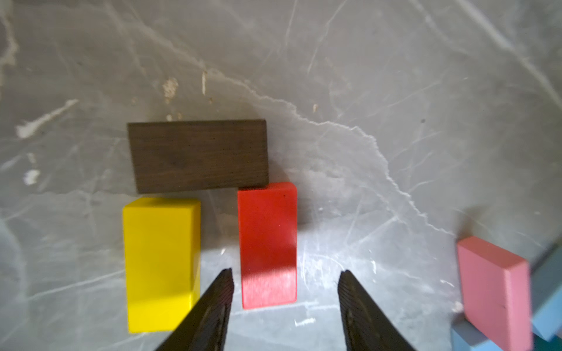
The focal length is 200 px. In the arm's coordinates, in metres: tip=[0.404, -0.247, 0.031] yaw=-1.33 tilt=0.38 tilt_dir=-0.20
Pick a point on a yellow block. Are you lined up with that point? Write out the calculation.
Yellow block: pixel (161, 222)
Spot straight below the gripper: (280, 271)
Gap right in the picture ≈ -0.056 m
Gap up in the picture ≈ 0.028 m
Picture right, in the arm's axes = (cos(yaw), sin(yaw)) = (cos(-1.33), sin(-1.33)) = (0.238, -0.971)
Picture up, in the arm's axes = (-sin(yaw), cos(yaw)) = (0.971, 0.238)
Move = gap right · picture right + gap up · picture up = -0.056 · (0.238, -0.971) + 0.028 · (0.971, 0.238) = (0.014, 0.061) m
Goal = tip + move = (0.404, -0.247) + (0.014, 0.061) = (0.418, -0.186) m
Distance to move = √(0.014² + 0.061²) = 0.063 m
Lined up (within 0.02 m)? 0.063 ≥ 0.02, so no
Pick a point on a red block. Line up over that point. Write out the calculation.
Red block: pixel (266, 206)
Spot straight below the gripper: (280, 271)
Gap right in the picture ≈ -0.007 m
Gap up in the picture ≈ 0.033 m
Picture right, in the arm's axes = (cos(yaw), sin(yaw)) = (cos(-1.33), sin(-1.33)) = (0.238, -0.971)
Picture up, in the arm's axes = (-sin(yaw), cos(yaw)) = (0.971, 0.238)
Move = gap right · picture right + gap up · picture up = -0.007 · (0.238, -0.971) + 0.033 · (0.971, 0.238) = (0.030, 0.015) m
Goal = tip + move = (0.404, -0.247) + (0.030, 0.015) = (0.434, -0.232) m
Distance to move = √(0.030² + 0.015²) = 0.034 m
Lined up before moving (within 0.02 m)? 0.034 ≥ 0.02, so no
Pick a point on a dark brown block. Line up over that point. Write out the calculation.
Dark brown block: pixel (196, 155)
Spot straight below the gripper: (280, 271)
Gap right in the picture ≈ -0.039 m
Gap up in the picture ≈ 0.057 m
Picture right, in the arm's axes = (cos(yaw), sin(yaw)) = (cos(-1.33), sin(-1.33)) = (0.238, -0.971)
Picture up, in the arm's axes = (-sin(yaw), cos(yaw)) = (0.971, 0.238)
Move = gap right · picture right + gap up · picture up = -0.039 · (0.238, -0.971) + 0.057 · (0.971, 0.238) = (0.046, 0.051) m
Goal = tip + move = (0.404, -0.247) + (0.046, 0.051) = (0.450, -0.196) m
Distance to move = √(0.046² + 0.051²) = 0.069 m
Lined up before moving (within 0.02 m)? 0.069 ≥ 0.02, so no
